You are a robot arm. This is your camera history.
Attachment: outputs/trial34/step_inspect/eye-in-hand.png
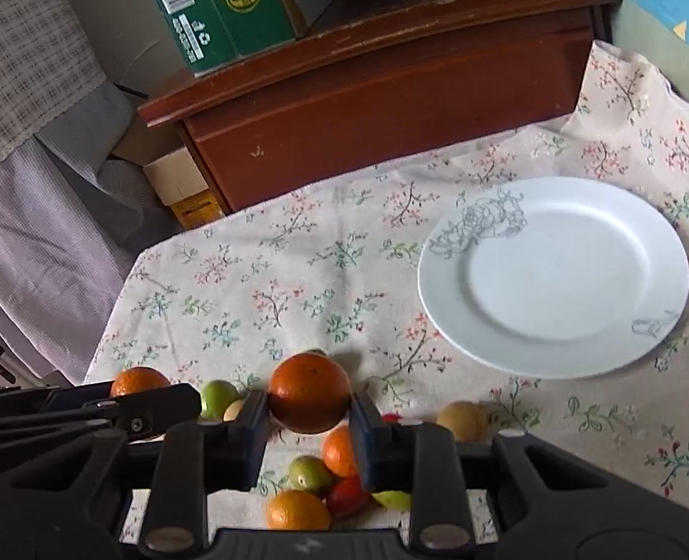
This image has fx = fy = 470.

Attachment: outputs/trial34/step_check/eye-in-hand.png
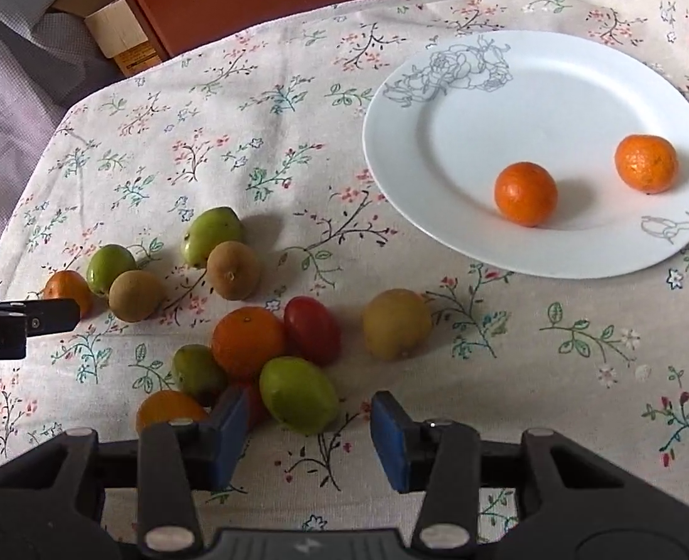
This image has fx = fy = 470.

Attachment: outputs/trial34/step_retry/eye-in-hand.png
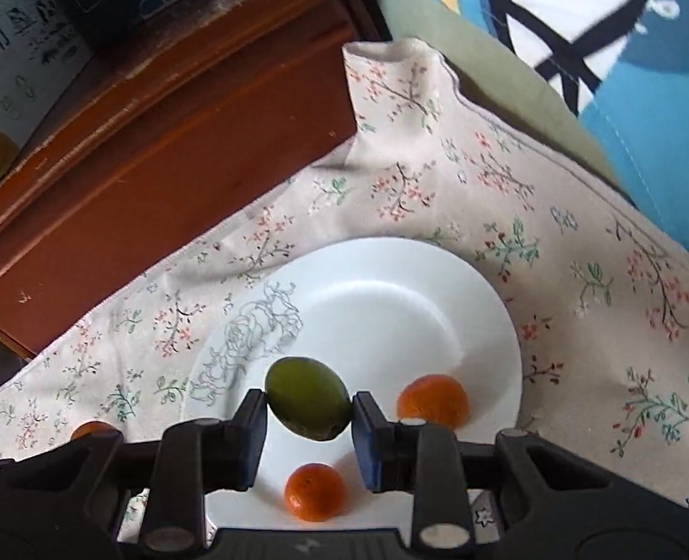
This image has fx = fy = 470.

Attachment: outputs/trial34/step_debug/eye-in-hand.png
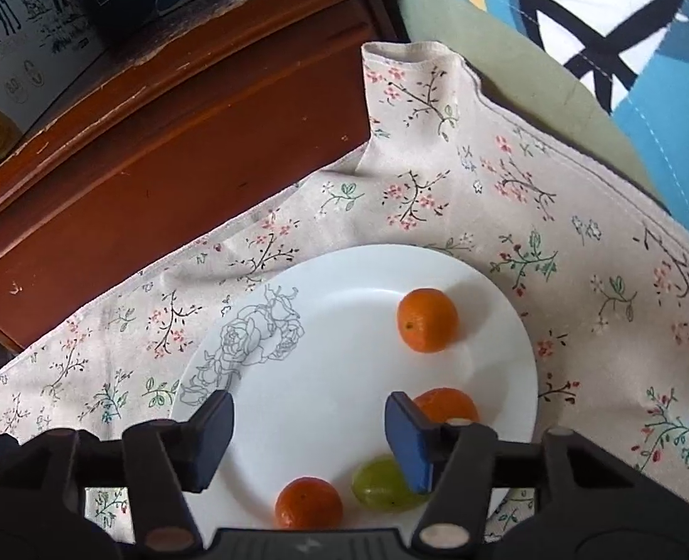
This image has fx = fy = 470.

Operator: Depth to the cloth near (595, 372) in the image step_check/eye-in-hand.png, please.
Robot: 171 mm.
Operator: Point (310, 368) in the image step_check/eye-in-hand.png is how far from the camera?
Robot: 153 mm.
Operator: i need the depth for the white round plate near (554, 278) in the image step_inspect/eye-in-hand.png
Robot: 316 mm.
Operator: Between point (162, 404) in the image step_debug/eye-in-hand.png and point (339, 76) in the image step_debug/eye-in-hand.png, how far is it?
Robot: 265 mm.
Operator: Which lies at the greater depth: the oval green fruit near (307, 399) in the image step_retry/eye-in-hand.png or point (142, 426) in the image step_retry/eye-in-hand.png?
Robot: Point (142, 426) in the image step_retry/eye-in-hand.png.
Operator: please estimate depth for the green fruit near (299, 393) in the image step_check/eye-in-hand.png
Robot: 147 mm.
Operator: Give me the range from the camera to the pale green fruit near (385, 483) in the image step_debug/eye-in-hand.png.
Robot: 180 mm.
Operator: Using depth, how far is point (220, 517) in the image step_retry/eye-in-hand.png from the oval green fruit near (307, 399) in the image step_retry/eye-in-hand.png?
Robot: 140 mm.
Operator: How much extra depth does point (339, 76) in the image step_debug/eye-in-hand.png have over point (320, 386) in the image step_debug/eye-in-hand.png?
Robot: 67 mm.
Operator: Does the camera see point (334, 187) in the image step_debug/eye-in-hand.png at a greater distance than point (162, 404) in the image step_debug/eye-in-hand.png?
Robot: Yes.
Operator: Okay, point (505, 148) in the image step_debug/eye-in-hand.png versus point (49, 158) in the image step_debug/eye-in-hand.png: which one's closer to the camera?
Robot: Point (505, 148) in the image step_debug/eye-in-hand.png.
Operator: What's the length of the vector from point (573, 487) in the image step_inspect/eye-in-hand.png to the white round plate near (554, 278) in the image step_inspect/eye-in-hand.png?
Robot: 272 mm.
